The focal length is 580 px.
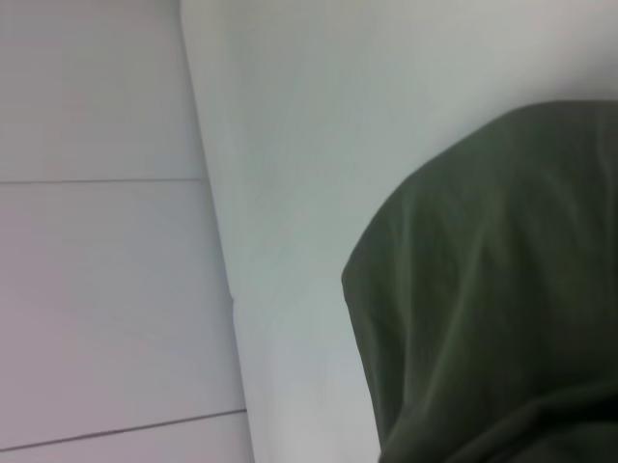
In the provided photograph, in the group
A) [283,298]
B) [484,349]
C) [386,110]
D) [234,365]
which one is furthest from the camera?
[234,365]

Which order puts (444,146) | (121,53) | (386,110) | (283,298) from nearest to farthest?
(444,146)
(386,110)
(283,298)
(121,53)

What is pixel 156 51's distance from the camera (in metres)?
1.064

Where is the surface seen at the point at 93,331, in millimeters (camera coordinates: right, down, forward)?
(-314, 139, 837)

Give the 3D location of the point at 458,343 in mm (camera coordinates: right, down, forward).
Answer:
(59, 45, 240)

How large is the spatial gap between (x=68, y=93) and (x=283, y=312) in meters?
0.583

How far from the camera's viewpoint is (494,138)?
9.35 inches

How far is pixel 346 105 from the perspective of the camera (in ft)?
1.498

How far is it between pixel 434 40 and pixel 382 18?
2.70 inches

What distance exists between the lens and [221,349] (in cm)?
88.8

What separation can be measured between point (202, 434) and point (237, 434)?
0.049 metres

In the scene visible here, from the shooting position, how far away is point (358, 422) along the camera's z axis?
474mm

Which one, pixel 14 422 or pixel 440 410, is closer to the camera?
pixel 440 410

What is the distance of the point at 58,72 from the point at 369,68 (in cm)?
74.2

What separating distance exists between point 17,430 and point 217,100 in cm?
52.5

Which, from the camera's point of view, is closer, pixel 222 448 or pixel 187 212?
pixel 222 448

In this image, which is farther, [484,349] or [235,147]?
[235,147]

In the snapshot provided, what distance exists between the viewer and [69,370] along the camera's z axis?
806 mm

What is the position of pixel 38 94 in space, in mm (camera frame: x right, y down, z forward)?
(-445, -225, 951)

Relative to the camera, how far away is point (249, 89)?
718 mm

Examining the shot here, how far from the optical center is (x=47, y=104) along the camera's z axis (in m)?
0.950

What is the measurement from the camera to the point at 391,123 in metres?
0.391

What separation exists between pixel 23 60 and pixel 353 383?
0.811 metres
